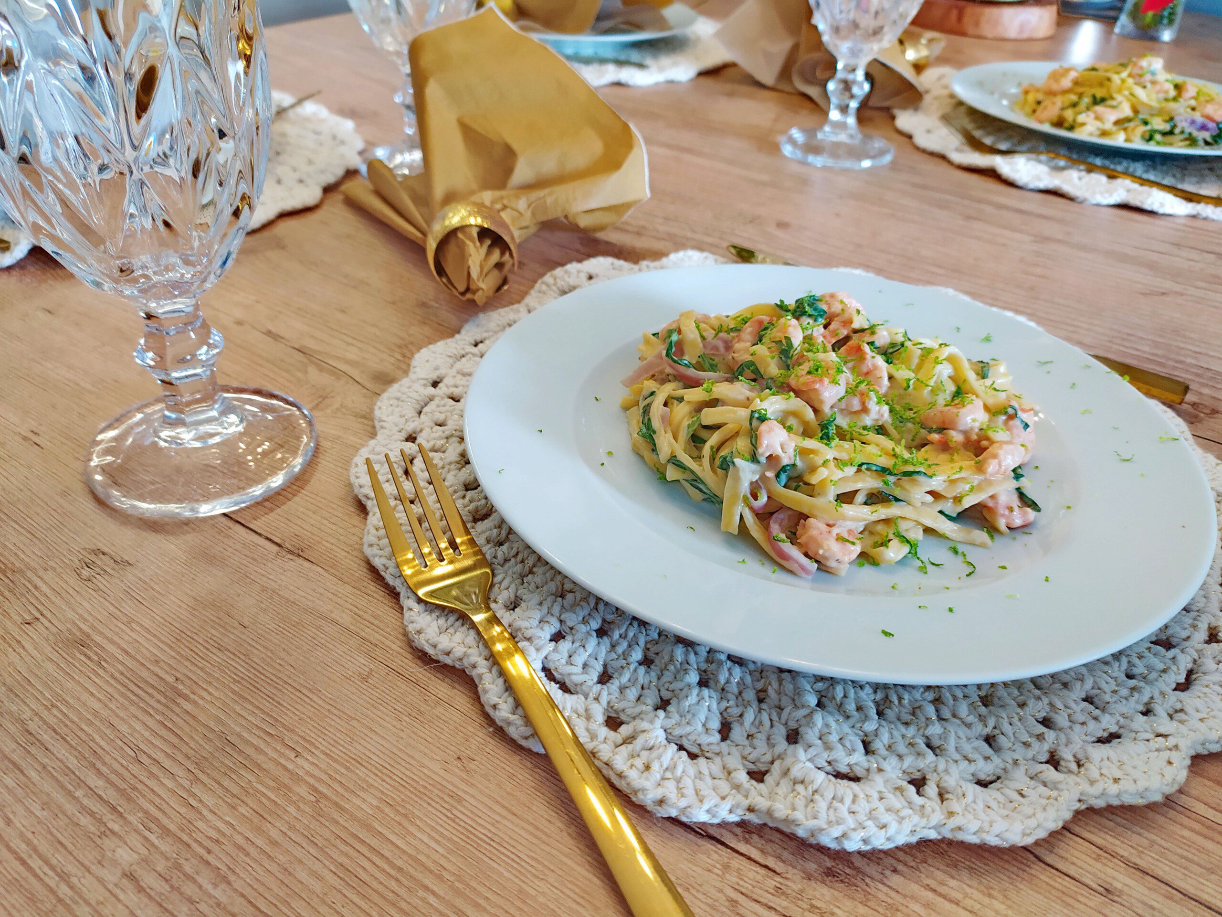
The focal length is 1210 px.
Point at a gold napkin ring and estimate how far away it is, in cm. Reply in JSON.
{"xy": [468, 219], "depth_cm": 53.7}
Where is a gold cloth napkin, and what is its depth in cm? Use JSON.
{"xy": [501, 153], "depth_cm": 58.9}
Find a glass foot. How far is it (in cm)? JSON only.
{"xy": [201, 456], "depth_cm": 44.7}
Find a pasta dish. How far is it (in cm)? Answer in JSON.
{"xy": [831, 431], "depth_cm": 41.9}
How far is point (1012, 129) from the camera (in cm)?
75.1
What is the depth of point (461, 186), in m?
0.584
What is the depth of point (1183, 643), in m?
0.384
